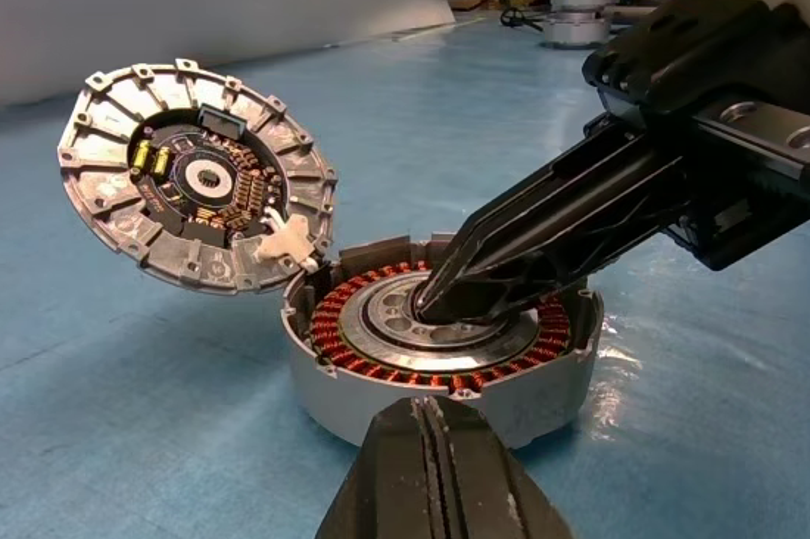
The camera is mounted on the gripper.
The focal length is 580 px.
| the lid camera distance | 0.194 m |
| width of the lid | 0.088 m |
